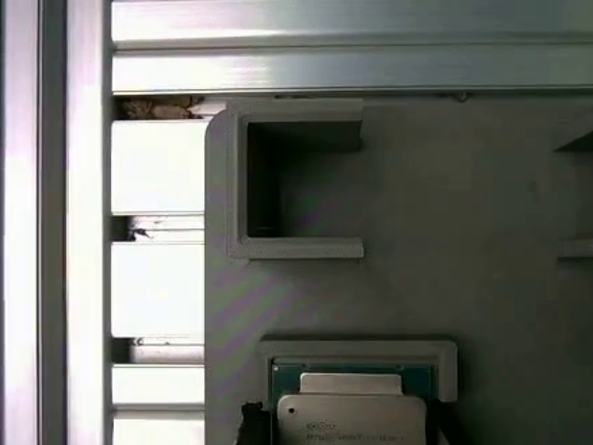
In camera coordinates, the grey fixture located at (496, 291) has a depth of six inches.
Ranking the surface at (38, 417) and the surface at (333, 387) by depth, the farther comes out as the surface at (38, 417).
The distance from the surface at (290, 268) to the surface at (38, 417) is four inches.
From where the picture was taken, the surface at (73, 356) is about seven inches away.
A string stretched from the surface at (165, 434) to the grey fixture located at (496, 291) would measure five inches.
